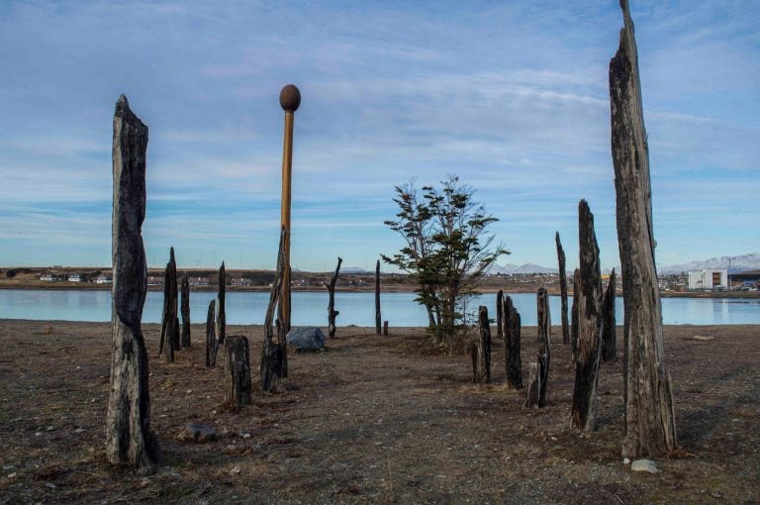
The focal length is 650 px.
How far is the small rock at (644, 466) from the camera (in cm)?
645.7
